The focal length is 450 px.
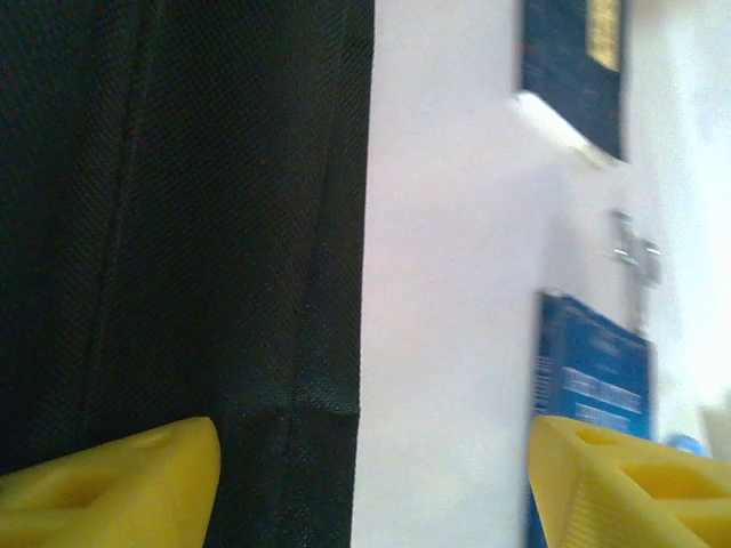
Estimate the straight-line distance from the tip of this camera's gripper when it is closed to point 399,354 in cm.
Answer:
9.9

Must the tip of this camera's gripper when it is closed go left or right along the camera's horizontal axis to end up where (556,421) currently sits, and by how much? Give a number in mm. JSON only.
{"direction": "right", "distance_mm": 35}

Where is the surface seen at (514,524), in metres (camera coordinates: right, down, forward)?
(0.078, 0.132, 0.234)

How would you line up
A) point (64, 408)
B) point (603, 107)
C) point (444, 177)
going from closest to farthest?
point (64, 408) < point (444, 177) < point (603, 107)

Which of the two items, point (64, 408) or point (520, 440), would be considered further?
point (520, 440)

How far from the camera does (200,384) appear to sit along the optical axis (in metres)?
0.097

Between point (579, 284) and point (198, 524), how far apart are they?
0.989 ft

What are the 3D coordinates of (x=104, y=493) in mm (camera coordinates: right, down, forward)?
(-38, 32, 65)

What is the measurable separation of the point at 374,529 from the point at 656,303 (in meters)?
0.386

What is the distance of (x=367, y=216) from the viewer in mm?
189

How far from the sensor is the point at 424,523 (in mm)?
191

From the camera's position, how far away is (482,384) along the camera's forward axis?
0.752 ft

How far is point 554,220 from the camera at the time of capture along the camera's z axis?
0.305 m

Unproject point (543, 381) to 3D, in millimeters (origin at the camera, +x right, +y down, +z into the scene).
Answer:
(103, 63, 260)

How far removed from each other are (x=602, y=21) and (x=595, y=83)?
0.216 feet

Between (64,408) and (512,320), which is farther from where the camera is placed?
(512,320)

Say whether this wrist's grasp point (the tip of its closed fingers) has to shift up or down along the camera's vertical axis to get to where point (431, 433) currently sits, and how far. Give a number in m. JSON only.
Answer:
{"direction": "down", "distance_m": 0.036}

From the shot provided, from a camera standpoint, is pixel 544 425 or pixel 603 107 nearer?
pixel 544 425

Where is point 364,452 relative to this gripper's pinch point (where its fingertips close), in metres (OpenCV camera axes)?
(-0.002, 0.035, 0.080)

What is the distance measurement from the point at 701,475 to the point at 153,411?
0.097 meters

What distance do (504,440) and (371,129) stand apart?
172 millimetres

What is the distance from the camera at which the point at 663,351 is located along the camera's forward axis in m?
0.431

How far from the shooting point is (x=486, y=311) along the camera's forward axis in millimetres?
238

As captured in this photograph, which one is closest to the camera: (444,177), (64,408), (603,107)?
(64,408)

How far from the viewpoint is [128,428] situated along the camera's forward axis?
87 millimetres

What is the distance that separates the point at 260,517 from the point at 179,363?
4.4 centimetres

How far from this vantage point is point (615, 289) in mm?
363
